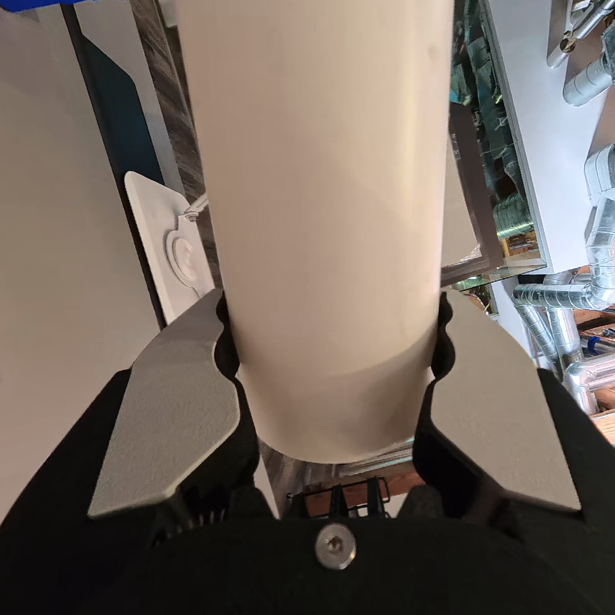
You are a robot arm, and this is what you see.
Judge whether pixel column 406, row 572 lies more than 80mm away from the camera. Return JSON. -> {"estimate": false}
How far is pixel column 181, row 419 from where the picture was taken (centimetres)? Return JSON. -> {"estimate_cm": 7.8}
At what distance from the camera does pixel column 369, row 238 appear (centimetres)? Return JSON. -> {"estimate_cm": 8.1}
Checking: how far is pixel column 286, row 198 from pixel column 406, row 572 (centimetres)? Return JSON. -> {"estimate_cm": 7.2}
